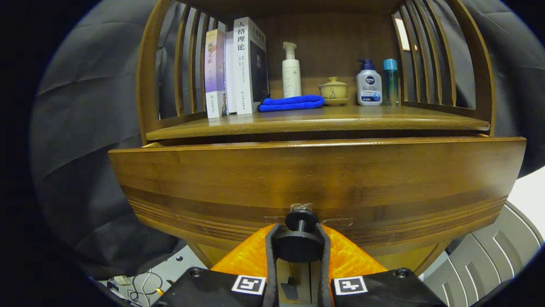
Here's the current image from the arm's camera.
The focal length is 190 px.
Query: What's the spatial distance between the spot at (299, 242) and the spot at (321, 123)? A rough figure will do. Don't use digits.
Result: Fourteen centimetres.
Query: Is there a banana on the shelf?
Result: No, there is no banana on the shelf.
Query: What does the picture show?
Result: A gripper faces a wooden cabinet whose shelf holds books, bottles, a small lidded pot and a folded cloth.
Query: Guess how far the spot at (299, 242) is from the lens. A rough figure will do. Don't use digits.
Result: Eleven centimetres.
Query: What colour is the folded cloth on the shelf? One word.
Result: Blue
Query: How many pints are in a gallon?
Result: There are eight pints in a gallon.
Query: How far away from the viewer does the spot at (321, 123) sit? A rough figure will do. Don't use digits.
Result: Nineteen centimetres.
